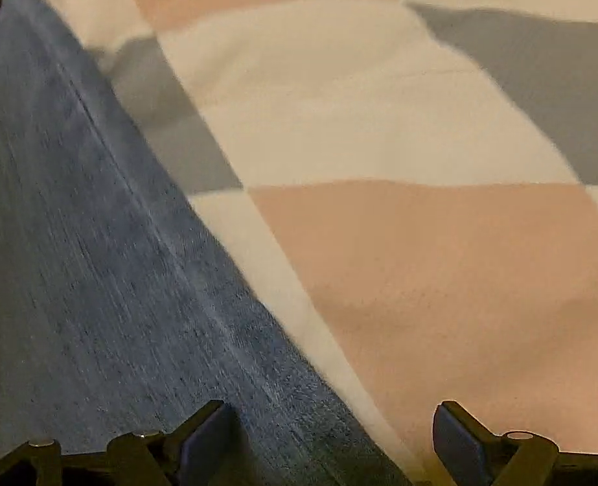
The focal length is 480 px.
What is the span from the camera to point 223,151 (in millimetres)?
218

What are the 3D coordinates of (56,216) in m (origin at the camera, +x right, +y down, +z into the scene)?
(-0.115, -0.016, 0.210)

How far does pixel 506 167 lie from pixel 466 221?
32 millimetres

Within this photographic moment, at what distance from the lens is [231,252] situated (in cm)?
19.7

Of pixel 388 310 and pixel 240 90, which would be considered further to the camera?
pixel 240 90

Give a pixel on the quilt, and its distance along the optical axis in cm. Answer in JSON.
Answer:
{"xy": [528, 252], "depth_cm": 17.9}

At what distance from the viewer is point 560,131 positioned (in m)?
0.194

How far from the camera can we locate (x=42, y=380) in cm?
18.0

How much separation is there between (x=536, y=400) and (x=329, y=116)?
150 millimetres

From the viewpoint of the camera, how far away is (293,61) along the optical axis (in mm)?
233

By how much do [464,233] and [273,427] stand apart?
0.105 meters

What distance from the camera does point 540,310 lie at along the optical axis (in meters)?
0.171

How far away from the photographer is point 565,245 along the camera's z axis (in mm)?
176

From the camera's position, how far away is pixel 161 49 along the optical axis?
9.94 inches

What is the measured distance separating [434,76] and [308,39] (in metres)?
0.067

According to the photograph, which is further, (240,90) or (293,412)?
(240,90)

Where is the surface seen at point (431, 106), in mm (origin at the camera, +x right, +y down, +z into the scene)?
(59, -63, 209)

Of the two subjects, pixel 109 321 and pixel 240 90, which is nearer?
pixel 109 321
